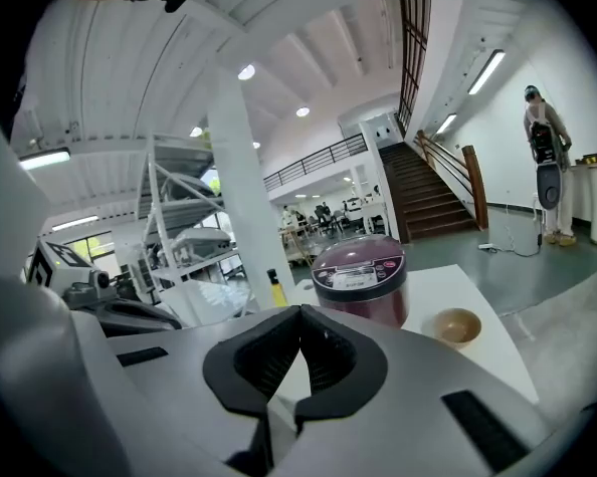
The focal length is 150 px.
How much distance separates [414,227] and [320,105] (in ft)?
22.857

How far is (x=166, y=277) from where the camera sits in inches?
32.94

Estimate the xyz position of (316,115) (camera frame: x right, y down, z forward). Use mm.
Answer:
(811, -5772, 5918)

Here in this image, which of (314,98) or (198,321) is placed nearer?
(198,321)

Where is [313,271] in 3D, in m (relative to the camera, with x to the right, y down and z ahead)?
(0.038, 0.086, 0.386)

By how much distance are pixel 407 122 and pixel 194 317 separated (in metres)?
6.597

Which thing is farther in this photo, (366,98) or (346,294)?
(366,98)

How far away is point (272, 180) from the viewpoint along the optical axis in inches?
308.01

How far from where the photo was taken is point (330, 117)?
5.740 m

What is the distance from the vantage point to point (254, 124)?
6.006 meters

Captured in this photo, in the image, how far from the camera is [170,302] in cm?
139.0

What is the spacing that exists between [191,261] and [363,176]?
6788 millimetres

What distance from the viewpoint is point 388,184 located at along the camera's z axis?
2071mm

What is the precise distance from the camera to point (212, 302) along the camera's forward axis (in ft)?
3.986

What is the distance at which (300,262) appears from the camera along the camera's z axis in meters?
2.720

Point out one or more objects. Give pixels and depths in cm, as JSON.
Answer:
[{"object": "cooker", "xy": [361, 277], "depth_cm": 28.9}]

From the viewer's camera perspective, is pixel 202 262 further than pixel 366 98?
No

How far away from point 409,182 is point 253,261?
12.816 ft
